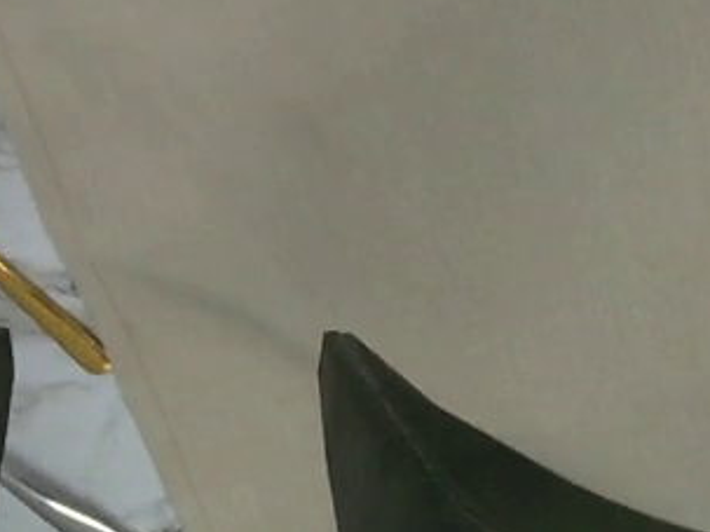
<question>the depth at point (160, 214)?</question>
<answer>28.7 cm</answer>
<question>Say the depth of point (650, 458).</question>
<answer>31.4 cm</answer>
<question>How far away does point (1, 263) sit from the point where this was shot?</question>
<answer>29.0 cm</answer>
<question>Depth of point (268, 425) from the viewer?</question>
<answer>31.0 cm</answer>
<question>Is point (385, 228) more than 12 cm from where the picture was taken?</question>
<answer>Yes</answer>
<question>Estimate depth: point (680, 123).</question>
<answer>28.1 cm</answer>
